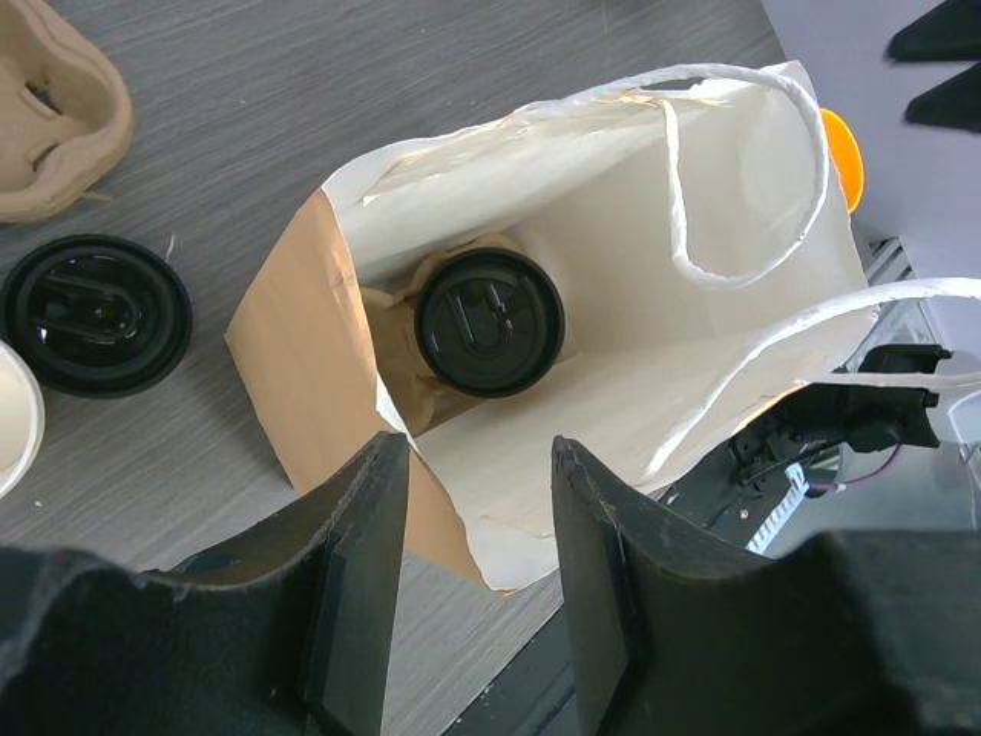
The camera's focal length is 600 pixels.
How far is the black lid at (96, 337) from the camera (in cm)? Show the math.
Real size ~ 8.7 cm
Endpoints: (96, 235), (96, 397)
Size in the image = 397 - 235 = 162 px
Depth = focal length * real size / size in the image = 600 * 8.7 / 162 = 32.2 cm
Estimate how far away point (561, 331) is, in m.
0.34
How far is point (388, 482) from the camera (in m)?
0.12
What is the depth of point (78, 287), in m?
0.31
